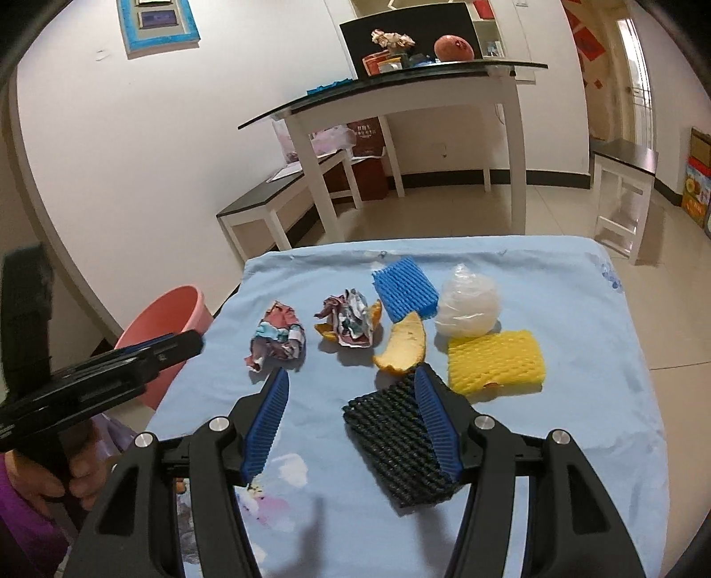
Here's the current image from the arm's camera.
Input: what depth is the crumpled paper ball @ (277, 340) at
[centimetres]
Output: Depth: 25.6 cm.
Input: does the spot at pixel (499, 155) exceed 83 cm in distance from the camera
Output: Yes.
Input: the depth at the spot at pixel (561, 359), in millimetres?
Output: The depth is 178 mm.
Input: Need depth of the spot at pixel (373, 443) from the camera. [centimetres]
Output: Approximately 16.9 cm.
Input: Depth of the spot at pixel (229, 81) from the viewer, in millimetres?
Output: I'd say 976 mm.
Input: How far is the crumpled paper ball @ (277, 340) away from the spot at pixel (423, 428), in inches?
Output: About 6.2 in.
